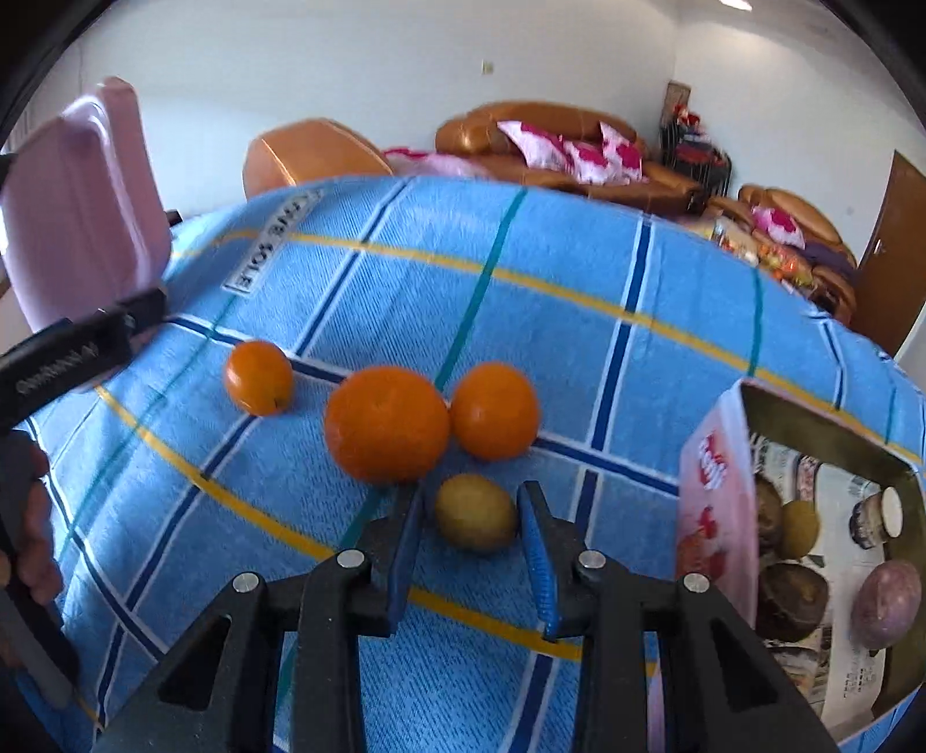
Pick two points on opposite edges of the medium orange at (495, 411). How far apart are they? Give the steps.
True span ≈ 3.8 cm
Opposite edges: (486, 362), (504, 460)
Span in the image = √((504 − 486)² + (460 − 362)²) = 100 px
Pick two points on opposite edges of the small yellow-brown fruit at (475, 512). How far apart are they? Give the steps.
True span ≈ 2.5 cm
Opposite edges: (465, 550), (485, 477)
Span in the image = √((485 − 465)² + (550 − 477)²) = 76 px
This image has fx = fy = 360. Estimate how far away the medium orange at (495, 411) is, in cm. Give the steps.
Depth = focal length × true span / span in the image = 360 × 3.8 / 100 = 13.7 cm
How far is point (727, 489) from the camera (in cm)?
9.4
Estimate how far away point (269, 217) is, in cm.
21.2
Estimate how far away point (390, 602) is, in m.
0.066
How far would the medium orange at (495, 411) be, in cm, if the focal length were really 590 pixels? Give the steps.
Depth = focal length × true span / span in the image = 590 × 3.8 / 100 = 22.4 cm
